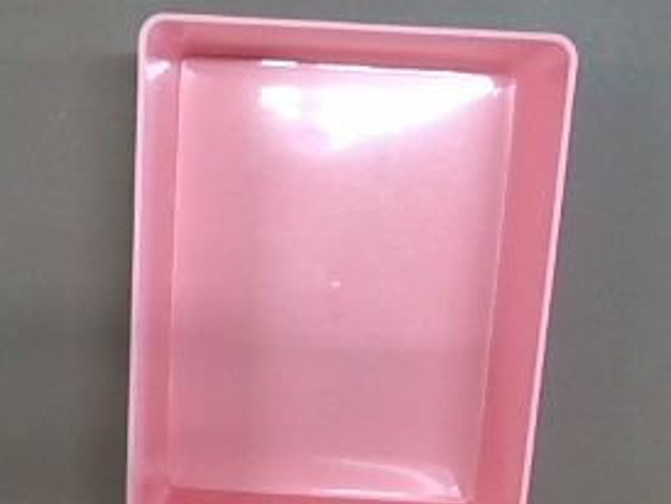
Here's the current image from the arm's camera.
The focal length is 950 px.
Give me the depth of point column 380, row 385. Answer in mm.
655
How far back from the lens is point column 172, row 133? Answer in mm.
615
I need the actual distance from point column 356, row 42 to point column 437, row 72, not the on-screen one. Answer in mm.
82
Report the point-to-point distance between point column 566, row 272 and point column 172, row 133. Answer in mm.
277
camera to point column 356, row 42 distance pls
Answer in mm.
571
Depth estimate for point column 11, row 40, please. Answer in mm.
622
